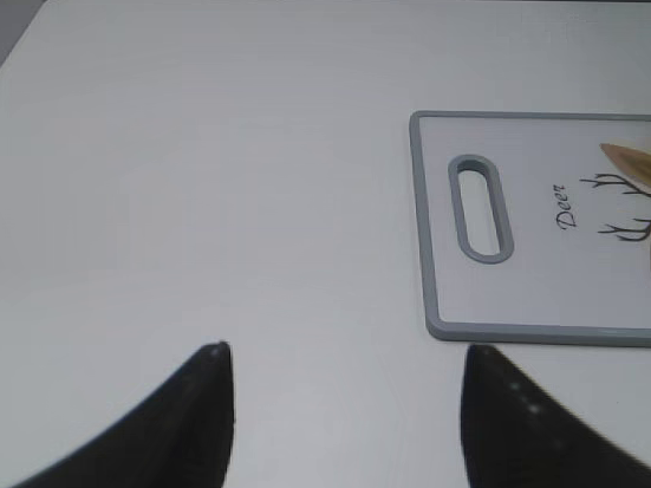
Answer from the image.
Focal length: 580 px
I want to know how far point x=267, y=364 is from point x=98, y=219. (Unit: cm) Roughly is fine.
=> 18 cm.
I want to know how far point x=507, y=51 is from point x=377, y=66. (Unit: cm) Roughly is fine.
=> 14 cm.
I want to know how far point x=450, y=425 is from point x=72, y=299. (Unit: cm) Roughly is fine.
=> 26 cm.
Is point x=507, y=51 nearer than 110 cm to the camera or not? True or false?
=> True.
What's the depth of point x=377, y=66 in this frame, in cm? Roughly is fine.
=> 57 cm.
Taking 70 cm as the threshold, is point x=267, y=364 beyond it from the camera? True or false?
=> False.
